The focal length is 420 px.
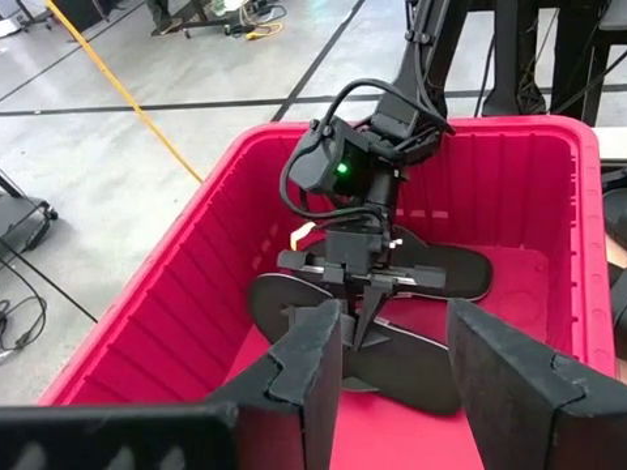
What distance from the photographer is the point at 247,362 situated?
1.876 feet

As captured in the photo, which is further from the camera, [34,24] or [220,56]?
[34,24]

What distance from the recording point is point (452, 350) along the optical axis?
9.6cm

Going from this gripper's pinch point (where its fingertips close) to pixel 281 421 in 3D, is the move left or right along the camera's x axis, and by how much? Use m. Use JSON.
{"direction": "left", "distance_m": 0.025}

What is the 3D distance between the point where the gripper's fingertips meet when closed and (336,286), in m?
0.332

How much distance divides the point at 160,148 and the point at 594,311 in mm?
2899

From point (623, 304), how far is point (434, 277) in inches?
8.39

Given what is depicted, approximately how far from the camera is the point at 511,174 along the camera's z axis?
478 mm

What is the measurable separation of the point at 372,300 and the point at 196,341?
223mm

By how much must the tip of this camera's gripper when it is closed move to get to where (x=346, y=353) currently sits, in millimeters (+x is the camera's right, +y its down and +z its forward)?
(18, 113, 367)

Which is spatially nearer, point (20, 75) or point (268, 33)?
point (268, 33)

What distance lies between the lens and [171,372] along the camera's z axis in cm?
47.9

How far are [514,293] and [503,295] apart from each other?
0.54 inches

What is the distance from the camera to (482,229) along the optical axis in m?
0.549

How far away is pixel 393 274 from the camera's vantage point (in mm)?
431

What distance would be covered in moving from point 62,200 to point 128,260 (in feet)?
3.078

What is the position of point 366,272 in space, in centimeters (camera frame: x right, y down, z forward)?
(5.4, 3.7, 42.0)

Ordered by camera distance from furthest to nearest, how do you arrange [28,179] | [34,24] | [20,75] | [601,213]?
[34,24] > [20,75] > [28,179] > [601,213]

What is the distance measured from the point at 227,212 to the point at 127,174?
2432mm

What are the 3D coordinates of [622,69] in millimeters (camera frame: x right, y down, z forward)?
(1659, -890, 2105)

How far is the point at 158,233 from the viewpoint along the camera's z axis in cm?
223.8

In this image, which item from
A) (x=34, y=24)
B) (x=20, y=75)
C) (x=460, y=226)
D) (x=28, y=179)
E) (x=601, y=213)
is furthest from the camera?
(x=34, y=24)

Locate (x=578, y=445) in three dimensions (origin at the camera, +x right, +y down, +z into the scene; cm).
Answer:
(3.4, 2.7, 5.1)

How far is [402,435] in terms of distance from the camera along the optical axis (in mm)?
450

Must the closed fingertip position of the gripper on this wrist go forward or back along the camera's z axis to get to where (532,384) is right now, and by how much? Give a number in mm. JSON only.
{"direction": "back", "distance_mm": 46}

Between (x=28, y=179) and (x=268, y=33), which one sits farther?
(x=268, y=33)

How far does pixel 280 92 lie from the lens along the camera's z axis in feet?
9.717
